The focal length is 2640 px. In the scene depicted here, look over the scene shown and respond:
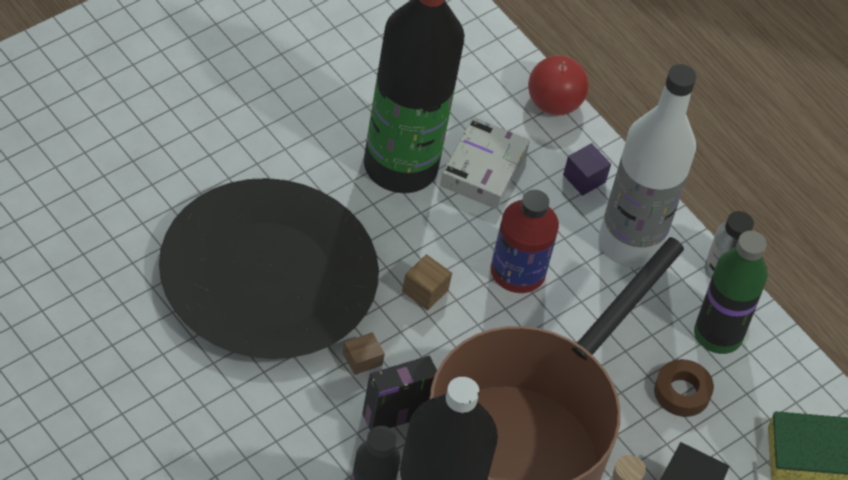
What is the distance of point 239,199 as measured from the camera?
2.982 m

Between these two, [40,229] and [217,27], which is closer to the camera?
[40,229]

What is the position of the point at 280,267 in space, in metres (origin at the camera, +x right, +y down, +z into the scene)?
(-0.160, 0.031, 2.945)

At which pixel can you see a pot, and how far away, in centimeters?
[550, 388], 287.3 centimeters

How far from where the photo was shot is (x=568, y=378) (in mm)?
2842

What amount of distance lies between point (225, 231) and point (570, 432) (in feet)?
1.479

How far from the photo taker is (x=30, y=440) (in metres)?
2.784

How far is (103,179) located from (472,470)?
0.666m

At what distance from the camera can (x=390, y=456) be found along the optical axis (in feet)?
8.858

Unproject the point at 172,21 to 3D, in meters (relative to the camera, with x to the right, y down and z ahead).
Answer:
(-0.299, -0.260, 3.139)

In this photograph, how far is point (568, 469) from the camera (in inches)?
111.64

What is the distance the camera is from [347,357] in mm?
2881

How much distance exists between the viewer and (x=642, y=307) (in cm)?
297.6

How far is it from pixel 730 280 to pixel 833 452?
21.7cm

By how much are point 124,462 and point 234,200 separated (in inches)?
14.05

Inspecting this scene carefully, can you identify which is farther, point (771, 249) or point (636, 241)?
point (771, 249)

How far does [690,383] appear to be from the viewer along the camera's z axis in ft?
9.591

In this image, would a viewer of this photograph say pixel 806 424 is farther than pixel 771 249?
No
